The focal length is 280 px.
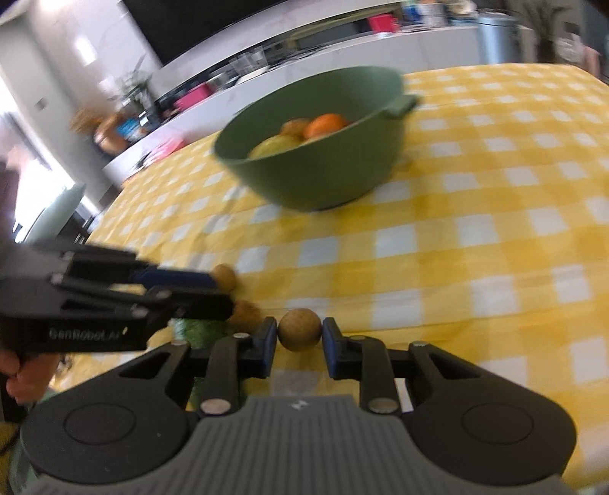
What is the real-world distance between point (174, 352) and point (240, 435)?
0.156 feet

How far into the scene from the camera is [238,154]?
0.938ft

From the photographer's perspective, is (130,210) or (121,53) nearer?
(130,210)

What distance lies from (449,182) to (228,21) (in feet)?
6.016

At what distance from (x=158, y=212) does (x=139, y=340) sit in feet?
1.179

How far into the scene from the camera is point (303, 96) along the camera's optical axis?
312mm

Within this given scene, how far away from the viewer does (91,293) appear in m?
0.114

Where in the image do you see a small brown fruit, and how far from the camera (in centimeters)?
(300, 334), 13.2 centimeters

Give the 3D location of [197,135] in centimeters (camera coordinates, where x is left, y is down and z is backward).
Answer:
(72.3, -85.2, -180.3)

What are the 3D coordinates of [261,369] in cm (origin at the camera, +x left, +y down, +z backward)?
(1.3, 4.0, -9.3)

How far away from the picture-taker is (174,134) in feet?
5.931

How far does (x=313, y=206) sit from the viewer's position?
24.2 centimetres

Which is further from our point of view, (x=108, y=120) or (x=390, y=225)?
(x=108, y=120)

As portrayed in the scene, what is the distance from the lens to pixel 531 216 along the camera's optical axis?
0.531 feet

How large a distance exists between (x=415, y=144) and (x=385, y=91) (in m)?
0.065

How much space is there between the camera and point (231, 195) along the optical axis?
34.5 centimetres

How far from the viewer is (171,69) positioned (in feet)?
5.301

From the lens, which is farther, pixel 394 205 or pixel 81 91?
pixel 81 91
